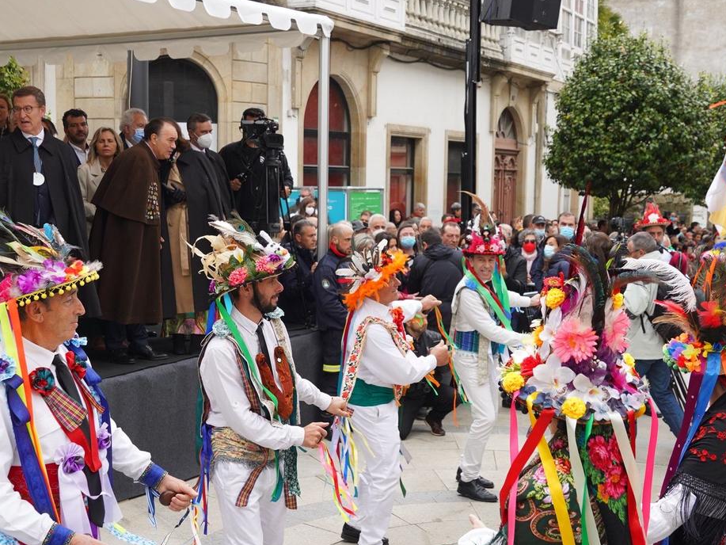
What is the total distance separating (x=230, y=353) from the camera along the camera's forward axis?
4.51 metres

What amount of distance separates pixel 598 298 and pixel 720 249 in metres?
1.33

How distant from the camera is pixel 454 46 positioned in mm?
20153

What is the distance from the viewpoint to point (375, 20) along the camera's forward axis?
1751cm

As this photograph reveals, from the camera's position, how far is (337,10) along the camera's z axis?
16551mm

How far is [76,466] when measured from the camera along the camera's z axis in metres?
3.45

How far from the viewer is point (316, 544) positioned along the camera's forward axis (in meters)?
6.31

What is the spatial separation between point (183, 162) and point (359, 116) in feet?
32.5

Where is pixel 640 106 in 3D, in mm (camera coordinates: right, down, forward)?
(6184, -3699, 21721)

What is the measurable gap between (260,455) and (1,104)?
557 cm

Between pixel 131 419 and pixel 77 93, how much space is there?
30.0ft

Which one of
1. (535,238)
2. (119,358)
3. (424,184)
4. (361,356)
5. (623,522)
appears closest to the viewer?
(623,522)

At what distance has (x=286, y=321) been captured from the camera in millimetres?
9552

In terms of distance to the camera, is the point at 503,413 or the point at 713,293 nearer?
the point at 713,293

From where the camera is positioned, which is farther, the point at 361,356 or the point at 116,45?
the point at 116,45

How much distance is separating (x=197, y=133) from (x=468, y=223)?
16.3 ft

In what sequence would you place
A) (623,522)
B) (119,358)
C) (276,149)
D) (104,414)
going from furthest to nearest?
(276,149), (119,358), (104,414), (623,522)

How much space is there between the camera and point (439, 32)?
65.1ft

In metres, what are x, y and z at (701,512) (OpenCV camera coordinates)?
(1.19, 0.85, 3.42)

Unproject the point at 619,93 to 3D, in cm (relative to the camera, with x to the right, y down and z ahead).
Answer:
(573, -401, 2176)

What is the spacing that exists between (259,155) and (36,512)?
6.51 m

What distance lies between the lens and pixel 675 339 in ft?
11.9

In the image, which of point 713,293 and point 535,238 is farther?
point 535,238
